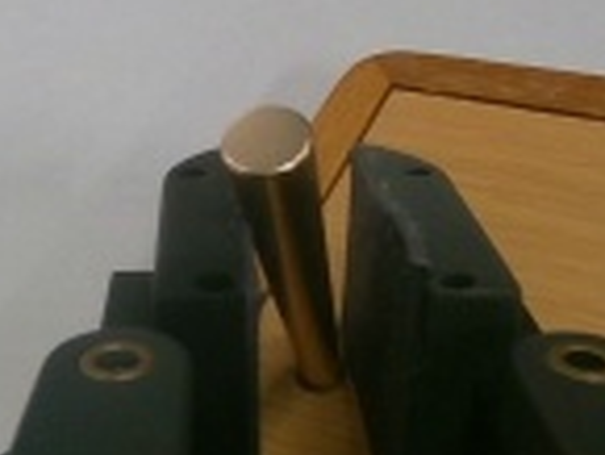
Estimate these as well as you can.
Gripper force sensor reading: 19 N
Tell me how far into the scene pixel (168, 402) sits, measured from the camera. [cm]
7.0

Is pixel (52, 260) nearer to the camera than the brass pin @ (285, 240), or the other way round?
brass pin @ (285, 240)

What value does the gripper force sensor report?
The gripper force sensor reports 19 N.

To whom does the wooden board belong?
The photo does not show who owns the wooden board, so this cannot be determined.

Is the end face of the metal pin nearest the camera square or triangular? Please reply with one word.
Round

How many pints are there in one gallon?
Eight pints

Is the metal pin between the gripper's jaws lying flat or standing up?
The metal pin is standing up, with a slight lean.

